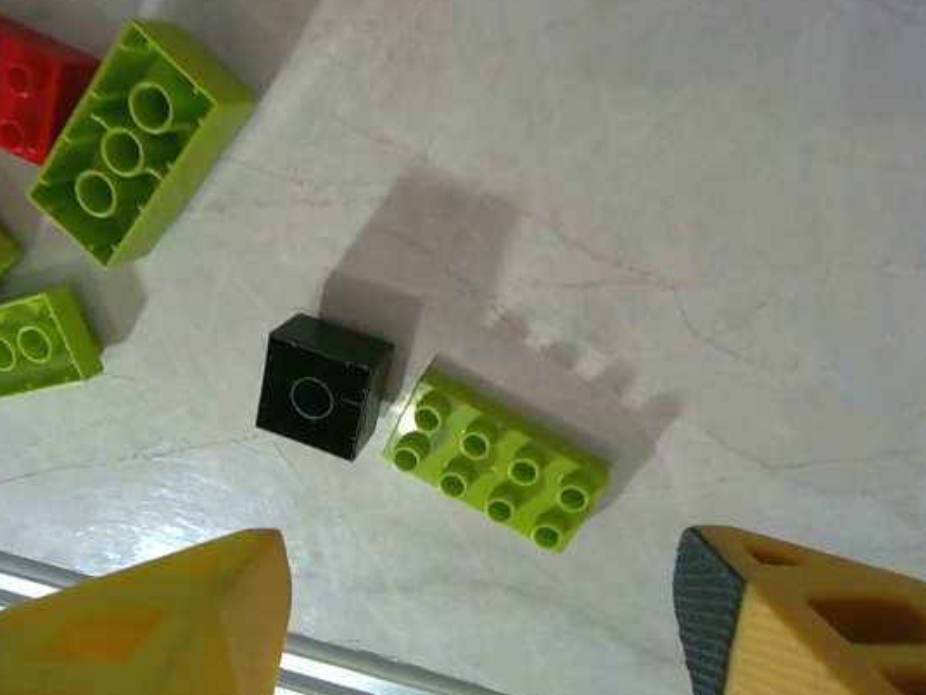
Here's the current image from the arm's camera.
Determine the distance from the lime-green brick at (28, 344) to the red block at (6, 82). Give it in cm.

8.6 cm

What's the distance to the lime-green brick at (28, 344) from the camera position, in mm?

223 mm

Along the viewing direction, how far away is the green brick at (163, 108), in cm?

18.6 cm

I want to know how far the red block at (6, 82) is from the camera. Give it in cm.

18.4 cm

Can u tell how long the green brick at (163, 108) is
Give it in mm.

67 mm

